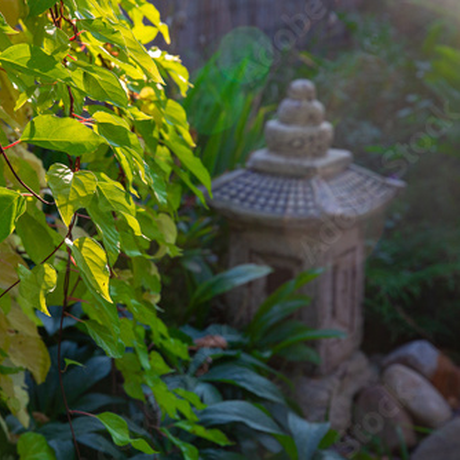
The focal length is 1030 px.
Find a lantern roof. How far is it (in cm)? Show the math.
Pixel: (300, 171)
Edge pixels: (214, 181), (402, 182)
Size in pixels = sqrt((402 - 214)^2 + (182 - 181)^2) = 188 px
Real size ≈ 44.6 cm
Depth = focal length * real size / size in pixels = 1030 * 44.6 / 188 = 244.4 cm
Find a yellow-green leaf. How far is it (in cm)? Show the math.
Pixel: (61, 135)
Edge pixels: (25, 128), (102, 142)
Size in pixels = sqrt((102 - 25)^2 + (142 - 128)^2) = 78 px
Real size ≈ 8.8 cm
Depth = focal length * real size / size in pixels = 1030 * 8.8 / 78 = 116.2 cm
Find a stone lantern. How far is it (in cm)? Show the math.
Pixel: (305, 221)
Edge pixels: (291, 86), (324, 372)
Size in pixels = sqrt((324 - 291)^2 + (372 - 86)^2) = 288 px
Real size ≈ 68.1 cm
Depth = focal length * real size / size in pixels = 1030 * 68.1 / 288 = 243.6 cm
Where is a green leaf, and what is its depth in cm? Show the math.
Pixel: (238, 415)
Edge pixels: (201, 411), (280, 429)
Size in pixels = sqrt((280 - 201)^2 + (429 - 411)^2) = 81 px
Real size ≈ 14.4 cm
Depth = focal length * real size / size in pixels = 1030 * 14.4 / 81 = 183.1 cm
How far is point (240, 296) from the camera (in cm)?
243.3
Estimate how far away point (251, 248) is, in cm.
244.4
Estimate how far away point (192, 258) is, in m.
2.344
